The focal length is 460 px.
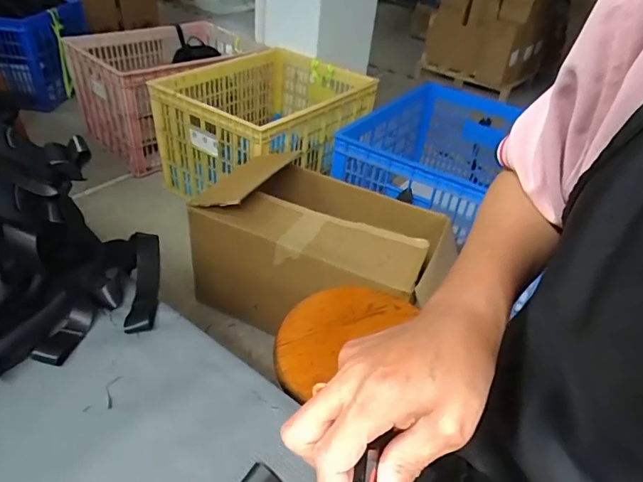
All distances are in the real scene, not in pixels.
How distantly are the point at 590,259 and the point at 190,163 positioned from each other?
208.7 centimetres

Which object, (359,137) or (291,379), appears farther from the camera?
(359,137)

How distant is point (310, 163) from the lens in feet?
6.72

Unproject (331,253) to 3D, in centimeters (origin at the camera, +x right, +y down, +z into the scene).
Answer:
(2.7, 3.6, 132.9)

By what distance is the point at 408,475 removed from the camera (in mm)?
222

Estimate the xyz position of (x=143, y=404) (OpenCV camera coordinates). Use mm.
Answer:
(-164, 151, 420)

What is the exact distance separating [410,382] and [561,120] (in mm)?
183

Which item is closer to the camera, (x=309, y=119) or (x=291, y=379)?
(x=291, y=379)

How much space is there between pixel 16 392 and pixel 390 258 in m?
1.02

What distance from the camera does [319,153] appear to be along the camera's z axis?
212.0 centimetres

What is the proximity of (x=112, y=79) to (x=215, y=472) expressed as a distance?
2525mm

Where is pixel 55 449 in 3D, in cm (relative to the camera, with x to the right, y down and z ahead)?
(-22.4, 17.6, 38.3)

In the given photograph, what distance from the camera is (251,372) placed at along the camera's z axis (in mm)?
452

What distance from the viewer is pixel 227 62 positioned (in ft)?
7.91

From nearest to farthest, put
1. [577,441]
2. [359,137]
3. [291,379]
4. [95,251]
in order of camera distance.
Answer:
[577,441]
[95,251]
[291,379]
[359,137]

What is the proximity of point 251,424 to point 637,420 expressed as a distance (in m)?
0.31

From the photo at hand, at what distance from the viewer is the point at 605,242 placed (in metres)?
0.21

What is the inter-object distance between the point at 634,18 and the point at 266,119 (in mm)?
2700

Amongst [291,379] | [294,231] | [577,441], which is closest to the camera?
[577,441]

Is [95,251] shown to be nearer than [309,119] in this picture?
Yes

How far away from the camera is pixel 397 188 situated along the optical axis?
5.536 ft

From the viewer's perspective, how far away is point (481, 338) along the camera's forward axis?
0.787 feet

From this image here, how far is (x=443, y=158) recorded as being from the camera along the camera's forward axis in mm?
2485
